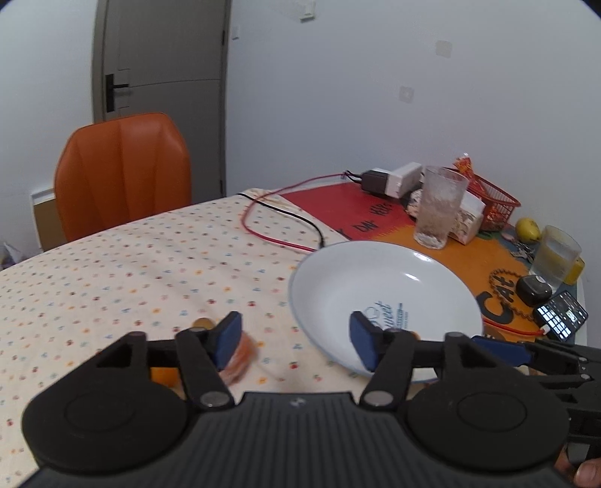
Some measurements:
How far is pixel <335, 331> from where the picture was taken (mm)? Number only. 269
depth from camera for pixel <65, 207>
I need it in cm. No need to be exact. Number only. 64
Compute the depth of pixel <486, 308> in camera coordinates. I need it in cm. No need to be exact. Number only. 32
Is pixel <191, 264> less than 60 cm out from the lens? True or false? true
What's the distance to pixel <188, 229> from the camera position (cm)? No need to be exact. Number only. 43
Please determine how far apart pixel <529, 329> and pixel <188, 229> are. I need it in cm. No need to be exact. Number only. 54
